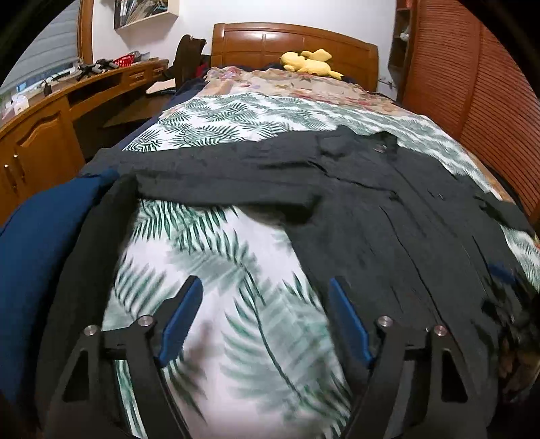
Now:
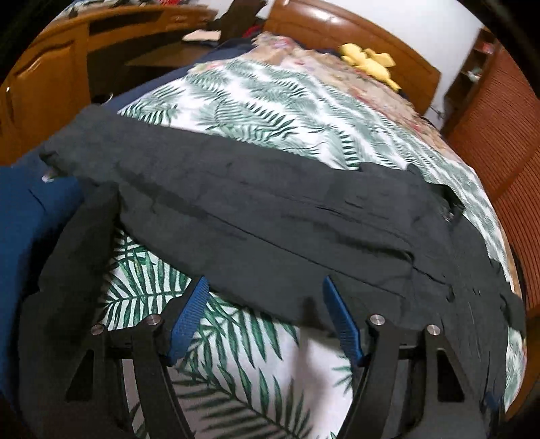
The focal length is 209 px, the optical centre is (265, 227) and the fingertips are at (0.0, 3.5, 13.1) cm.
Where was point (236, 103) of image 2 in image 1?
[196, 128]
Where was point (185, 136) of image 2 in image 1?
[168, 152]
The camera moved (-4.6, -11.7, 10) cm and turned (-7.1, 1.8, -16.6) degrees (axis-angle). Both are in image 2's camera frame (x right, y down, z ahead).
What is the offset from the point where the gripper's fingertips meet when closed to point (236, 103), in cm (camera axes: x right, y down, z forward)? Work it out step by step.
In image 1: (196, 128)
Lens distortion: too large to triangulate
Depth ~ 27.4 cm
Right of the camera ~ -4.4 cm
Down from the camera ~ -18.8 cm
Offset = (right, down, depth) - fingertips = (-4.4, -18.8, 27.4) - (0.0, 3.5, 13.1) = (-4.4, -22.3, 14.3) cm
Between the fingers? no
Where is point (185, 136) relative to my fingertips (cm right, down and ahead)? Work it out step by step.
In image 1: (168, 152)
Lens distortion: too large to triangulate
Depth ~ 18.0 cm
Right of the camera ~ -7.8 cm
Down from the camera ~ -8.9 cm
Offset = (right, down, depth) - fingertips = (-7.8, -8.9, 18.0) - (0.0, 3.5, 13.1) = (-7.8, -12.4, 4.9) cm
Between the fingers? no
